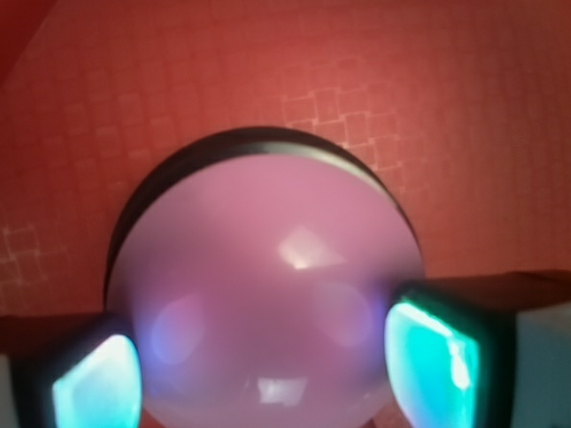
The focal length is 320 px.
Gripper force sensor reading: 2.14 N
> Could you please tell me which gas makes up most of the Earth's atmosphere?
Nitrogen makes up most of the Earth's atmosphere.
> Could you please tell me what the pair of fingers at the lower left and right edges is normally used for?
They are normally used for grasping and holding objects.
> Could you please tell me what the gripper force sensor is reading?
The gripper force sensor is reading 2.14 N.
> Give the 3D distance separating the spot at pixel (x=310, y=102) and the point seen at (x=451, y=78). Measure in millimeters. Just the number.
45
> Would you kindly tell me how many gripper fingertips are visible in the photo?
There are two gripper fingertips visible.
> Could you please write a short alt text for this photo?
A shiny, rounded object sits between two glowing gripper fingertips above a red textured surface.
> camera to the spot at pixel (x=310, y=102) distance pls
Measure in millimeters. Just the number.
93
